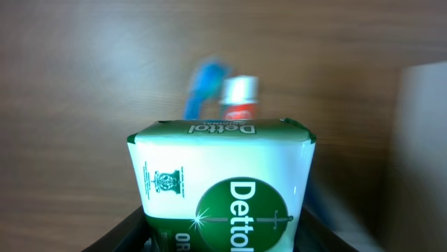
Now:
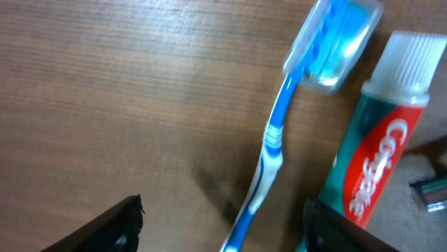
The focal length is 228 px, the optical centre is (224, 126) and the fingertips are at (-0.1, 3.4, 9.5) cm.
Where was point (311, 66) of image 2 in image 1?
[200, 91]
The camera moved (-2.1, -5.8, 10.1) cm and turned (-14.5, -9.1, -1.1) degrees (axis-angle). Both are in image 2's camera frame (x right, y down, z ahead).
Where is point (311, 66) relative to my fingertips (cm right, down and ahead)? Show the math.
In image 1: (200, 91)
Lens distortion: small
With the camera's turn undone = (200, 91) rotated by (14.5, 9.1, 1.1) degrees = (237, 28)
Parallax in x = 237 − 311 = -74 px
Pixels from centre = 237 − 224 = 13 px
Depth = (focal length × move right − pixels from centre × move ahead) / parallax = (228 × (-2.1) − 13 × 10.1) / (-74) = (-478.8 − 131.3) / (-74) = -610.1 / (-74) = 8.2 cm
Right of the camera = (x − centre x) × depth / focal length = (311 − 224) × 8.2 / 228 = 3.1 cm
Down from the camera = (y − centre y) × depth / focal length = (66 − 126) × 8.2 / 228 = -2.2 cm
From the fingertips = (right, down, depth) − fingertips = (3.1, -2.2, 8.2) − (-0.1, 3.4, 9.5) = (3.2, -5.6, -1.3) cm
If I closed now, would that point be between the fingertips? no
